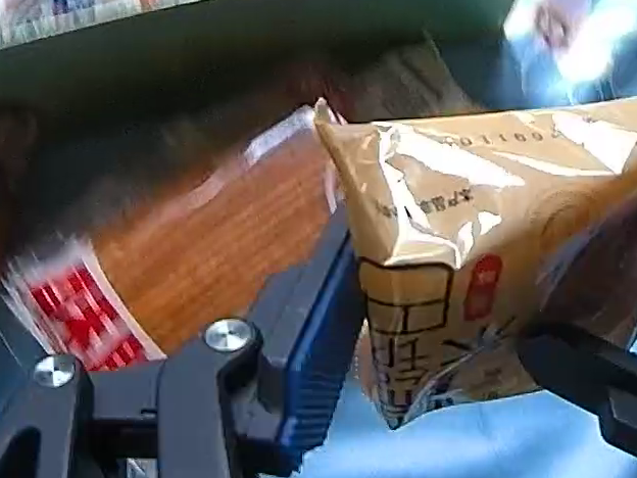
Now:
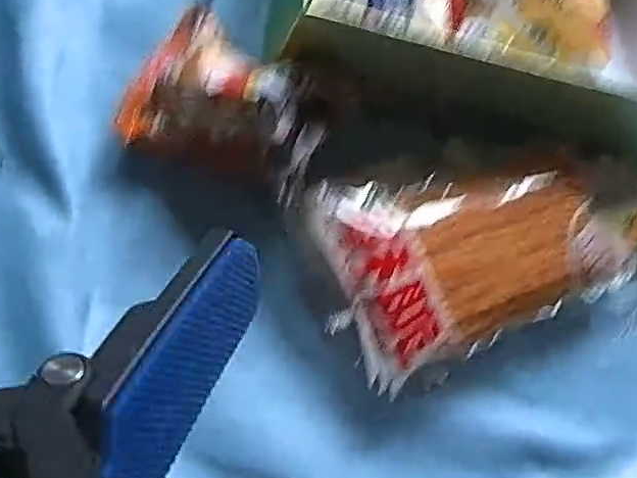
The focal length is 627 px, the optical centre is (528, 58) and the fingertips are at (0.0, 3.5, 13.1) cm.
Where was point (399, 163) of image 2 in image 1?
[99, 190]
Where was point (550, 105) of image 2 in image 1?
[299, 14]
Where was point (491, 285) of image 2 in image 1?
[222, 310]
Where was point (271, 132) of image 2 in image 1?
out of view
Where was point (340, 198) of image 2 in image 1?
[32, 264]
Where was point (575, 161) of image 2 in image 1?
[339, 80]
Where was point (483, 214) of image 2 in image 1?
[195, 214]
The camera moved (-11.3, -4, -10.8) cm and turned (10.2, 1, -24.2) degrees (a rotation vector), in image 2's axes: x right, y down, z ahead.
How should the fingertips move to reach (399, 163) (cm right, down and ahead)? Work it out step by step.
Match in image 1: (99, 190)
Lens distortion: too large to triangulate
Depth: about 29.5 cm
Right of the camera: about -6.2 cm
Down from the camera: about 5.1 cm
From the fingertips = (right, down, depth) - fingertips = (-6.2, 5.1, 29.5) - (0.0, 3.5, 13.1) = (-6.2, 1.6, 16.4) cm
Is that point where the fingertips would close? no
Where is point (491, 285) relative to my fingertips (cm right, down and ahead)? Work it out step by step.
Match in image 1: (222, 310)
Lens distortion: too large to triangulate
Depth: about 26.4 cm
Right of the camera: about -1.7 cm
Down from the camera: about 10.0 cm
From the fingertips = (right, down, depth) - fingertips = (-1.7, 10.0, 26.4) - (0.0, 3.5, 13.1) = (-1.7, 6.5, 13.3) cm
Is that point where the fingertips would close? no
